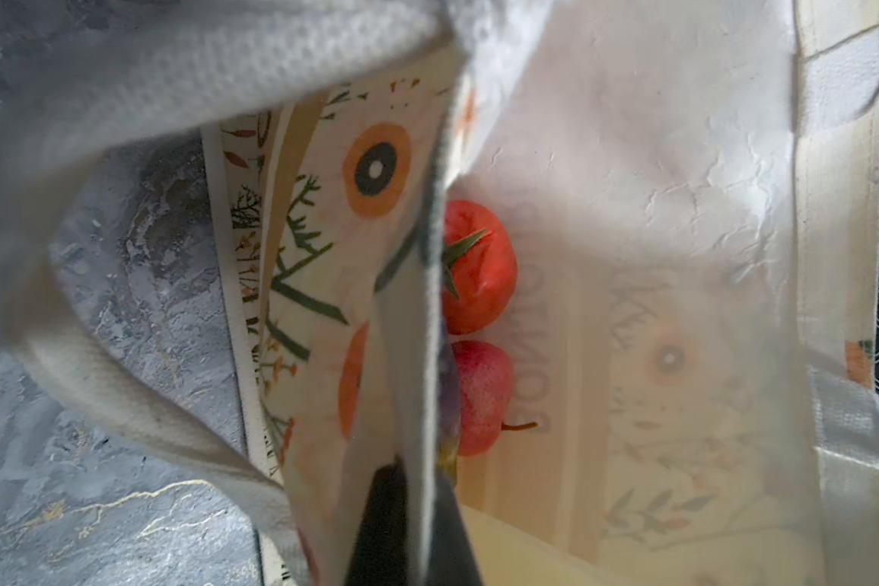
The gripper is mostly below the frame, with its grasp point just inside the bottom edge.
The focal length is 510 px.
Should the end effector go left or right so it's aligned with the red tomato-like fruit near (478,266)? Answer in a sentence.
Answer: Relative to my fingers, the red tomato-like fruit near (478,266) is on my right.
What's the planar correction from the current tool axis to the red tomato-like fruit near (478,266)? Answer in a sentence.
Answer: It's 3.2 centimetres right and 4.0 centimetres down in the gripper's frame.
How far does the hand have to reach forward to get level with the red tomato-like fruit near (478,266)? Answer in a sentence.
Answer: Along where the gripper points, the separation between its tips and the red tomato-like fruit near (478,266) is 18.4 centimetres.
